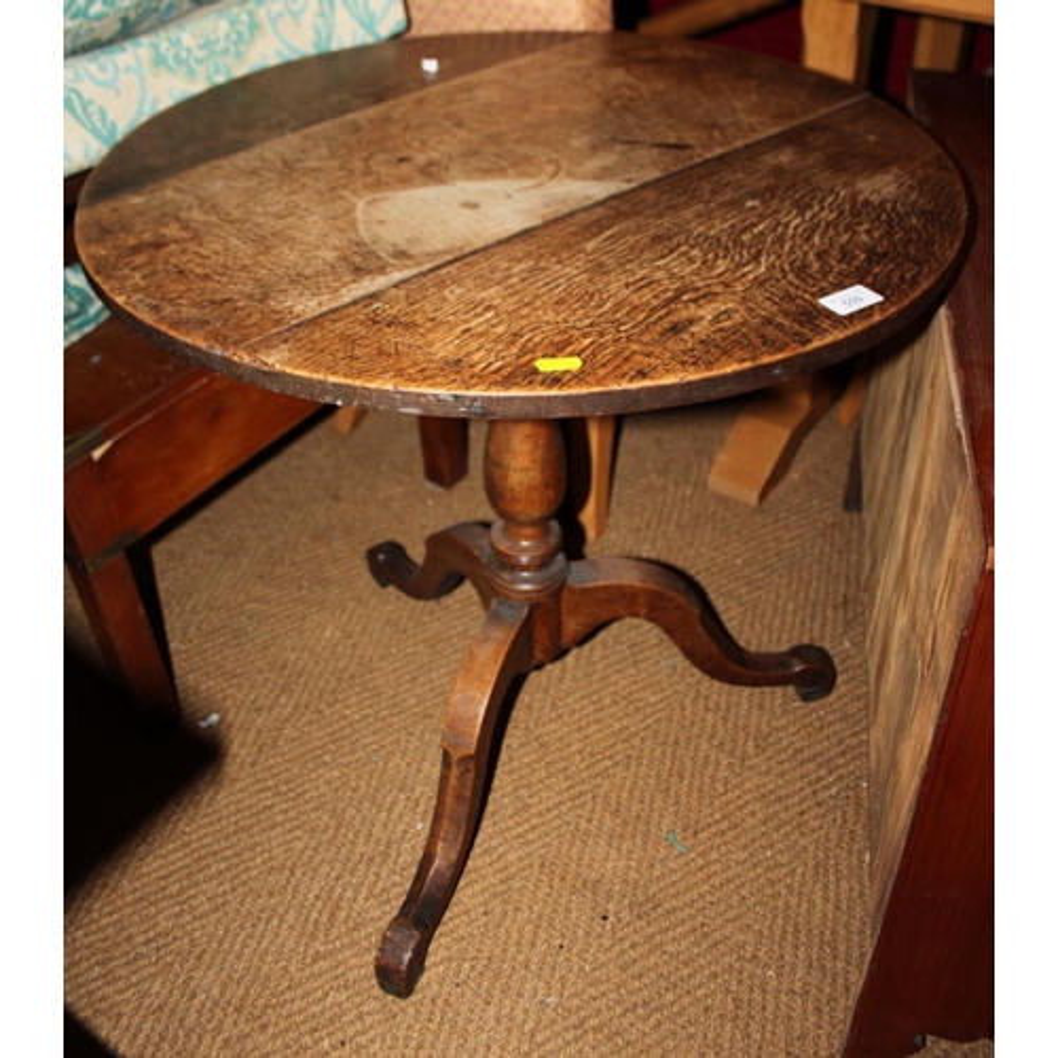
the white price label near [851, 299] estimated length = 5 centimeters
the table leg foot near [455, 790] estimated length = 38 centimeters
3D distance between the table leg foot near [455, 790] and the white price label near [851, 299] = 61 centimeters
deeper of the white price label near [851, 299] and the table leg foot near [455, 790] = the table leg foot
